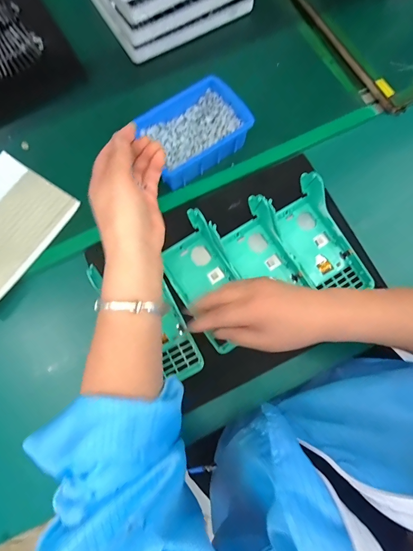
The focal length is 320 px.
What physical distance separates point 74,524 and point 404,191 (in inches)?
31.21

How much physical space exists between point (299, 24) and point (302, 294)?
0.473 m

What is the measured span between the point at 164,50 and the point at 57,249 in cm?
36.5

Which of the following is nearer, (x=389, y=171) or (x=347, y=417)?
(x=347, y=417)

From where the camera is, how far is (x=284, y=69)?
52.9cm

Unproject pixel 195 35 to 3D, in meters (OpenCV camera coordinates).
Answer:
(-0.018, -0.395, 0.514)

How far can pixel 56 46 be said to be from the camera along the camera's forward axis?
0.504 m

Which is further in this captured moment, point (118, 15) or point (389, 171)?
point (389, 171)

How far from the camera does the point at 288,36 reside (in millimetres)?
514

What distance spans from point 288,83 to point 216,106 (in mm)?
181

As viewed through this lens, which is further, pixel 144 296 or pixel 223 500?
pixel 223 500

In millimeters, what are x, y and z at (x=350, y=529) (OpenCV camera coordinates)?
(79, 138, 176)

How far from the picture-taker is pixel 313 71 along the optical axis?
506 millimetres

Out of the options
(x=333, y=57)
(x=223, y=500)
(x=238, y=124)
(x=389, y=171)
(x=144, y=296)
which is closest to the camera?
(x=144, y=296)

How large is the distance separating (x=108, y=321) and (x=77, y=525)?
14.0cm

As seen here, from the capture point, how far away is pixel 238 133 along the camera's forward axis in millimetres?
426

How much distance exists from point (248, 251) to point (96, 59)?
15.76 inches

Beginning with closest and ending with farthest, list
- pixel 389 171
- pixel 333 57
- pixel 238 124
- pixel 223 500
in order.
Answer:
1. pixel 223 500
2. pixel 238 124
3. pixel 333 57
4. pixel 389 171

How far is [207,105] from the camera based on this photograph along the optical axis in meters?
0.445

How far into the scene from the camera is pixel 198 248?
0.434m

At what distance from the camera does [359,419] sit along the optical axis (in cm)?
27.7

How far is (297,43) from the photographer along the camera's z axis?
20.08 inches

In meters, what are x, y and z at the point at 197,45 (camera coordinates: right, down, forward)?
(-0.015, -0.389, 0.528)
